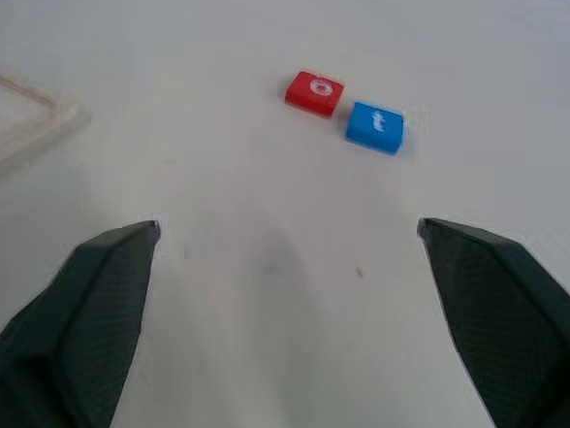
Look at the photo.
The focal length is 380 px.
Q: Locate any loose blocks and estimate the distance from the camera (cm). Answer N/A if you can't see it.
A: (315, 91), 25.5 cm
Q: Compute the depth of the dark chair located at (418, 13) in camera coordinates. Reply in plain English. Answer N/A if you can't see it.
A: N/A
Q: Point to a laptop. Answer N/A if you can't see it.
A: N/A
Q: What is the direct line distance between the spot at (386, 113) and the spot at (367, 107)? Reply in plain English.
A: The spot at (386, 113) and the spot at (367, 107) are 1.3 cm apart.
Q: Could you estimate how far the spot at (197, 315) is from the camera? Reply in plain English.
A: The distance from the camera to the spot at (197, 315) is 14.7 cm.
